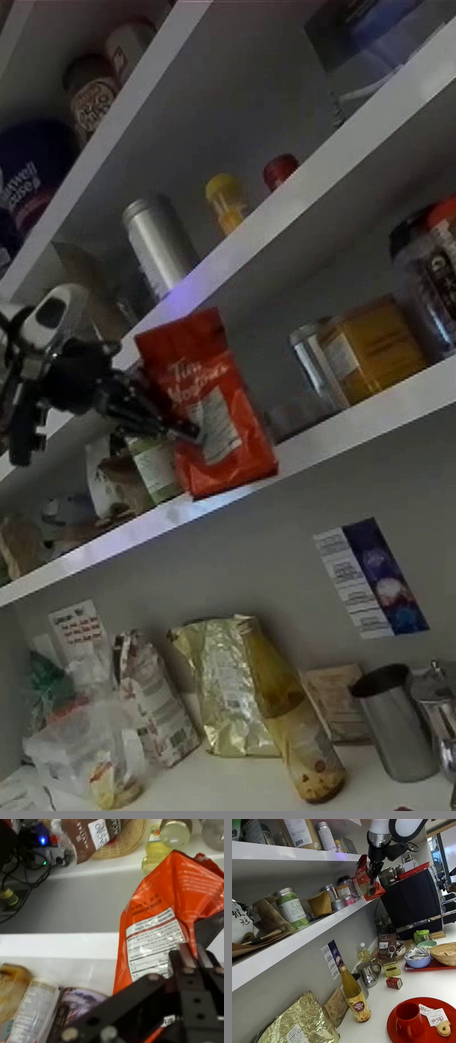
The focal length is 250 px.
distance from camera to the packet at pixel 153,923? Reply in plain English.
I'd estimate 17.0 centimetres.
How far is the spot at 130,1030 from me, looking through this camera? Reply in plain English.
10.0 centimetres, roughly.
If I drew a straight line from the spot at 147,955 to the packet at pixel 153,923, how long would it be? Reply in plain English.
I get 2.3 centimetres.
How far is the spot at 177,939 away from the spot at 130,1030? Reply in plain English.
Around 7.8 centimetres.
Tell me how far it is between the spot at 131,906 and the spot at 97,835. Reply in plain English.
My estimate is 50.8 centimetres.
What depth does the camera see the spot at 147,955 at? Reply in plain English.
16.7 centimetres.
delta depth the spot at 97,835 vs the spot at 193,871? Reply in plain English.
Around 47.5 centimetres, I think.
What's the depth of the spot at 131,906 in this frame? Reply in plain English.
18.1 centimetres from the camera.
